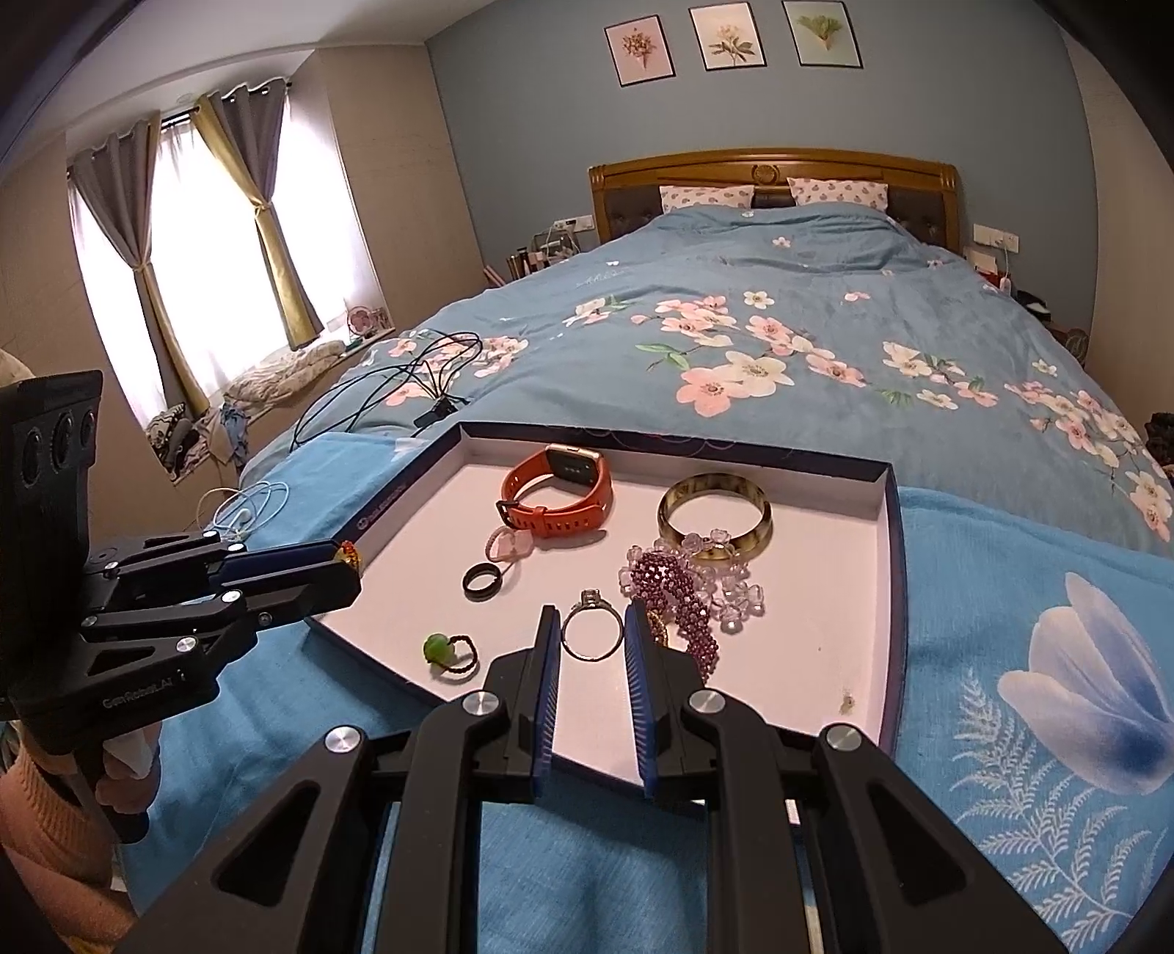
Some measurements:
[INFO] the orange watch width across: 7 cm
